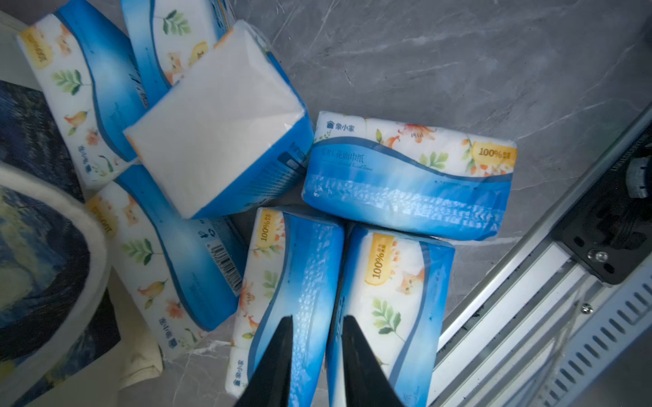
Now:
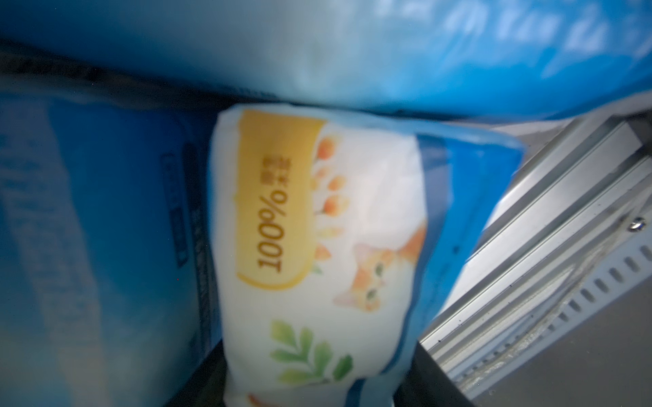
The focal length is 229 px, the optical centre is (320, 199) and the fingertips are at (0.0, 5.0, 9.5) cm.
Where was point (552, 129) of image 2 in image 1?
[510, 243]
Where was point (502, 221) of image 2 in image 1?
[494, 298]
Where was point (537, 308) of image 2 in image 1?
[537, 374]
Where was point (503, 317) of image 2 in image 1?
[513, 379]
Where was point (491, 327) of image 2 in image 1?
[504, 388]
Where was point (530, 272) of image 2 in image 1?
[523, 339]
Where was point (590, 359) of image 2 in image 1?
out of view
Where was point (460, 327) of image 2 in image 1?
[479, 385]
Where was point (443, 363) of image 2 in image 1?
out of view
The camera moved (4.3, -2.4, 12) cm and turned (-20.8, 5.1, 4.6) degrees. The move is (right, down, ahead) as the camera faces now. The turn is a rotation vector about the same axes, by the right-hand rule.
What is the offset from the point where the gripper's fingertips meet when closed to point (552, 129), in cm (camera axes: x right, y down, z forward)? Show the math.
Match in image 1: (510, 243)
Lens distortion: small
With the camera's turn undone = (510, 243) rotated by (20.8, -5.1, -4.6) degrees = (479, 145)
Parallax in x = 479 − 552 = -73 px
Pixels from centre = 479 − 320 = 159 px
Depth = (focal length × move right − pixels from centre × move ahead) / parallax = (229 × 4.3 − 159 × 12) / (-73) = (984.7 − 1908) / (-73) = -923.3 / (-73) = 12.6 cm
Right of the camera ≈ 12.9 cm
Down from the camera ≈ -3.7 cm
Offset = (right, down, depth) − fingertips = (12.9, -3.7, 12.6) − (0.0, 5.0, 9.5) = (12.9, -8.7, 3.1) cm
Between the fingers? no
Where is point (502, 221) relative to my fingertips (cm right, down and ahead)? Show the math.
Match in image 1: (494, 298)
Lens distortion: small
With the camera's turn undone = (494, 298) rotated by (20.8, -5.1, -4.6) degrees = (457, 195)
Parallax in x = 457 − 502 = -45 px
Pixels from centre = 457 − 320 = 137 px
Depth = (focal length × move right − pixels from centre × move ahead) / parallax = (229 × 4.3 − 137 × 12) / (-45) = (984.7 − 1644) / (-45) = -659.3 / (-45) = 14.7 cm
Right of the camera = (x − centre x) × depth / focal length = (502 − 320) × 14.7 / 229 = 11.7 cm
Down from the camera = (y − centre y) × depth / focal length = (221 − 199) × 14.7 / 229 = 1.4 cm
Offset = (right, down, depth) − fingertips = (11.7, 1.4, 14.7) − (0.0, 5.0, 9.5) = (11.7, -3.6, 5.2) cm
Between the fingers? no
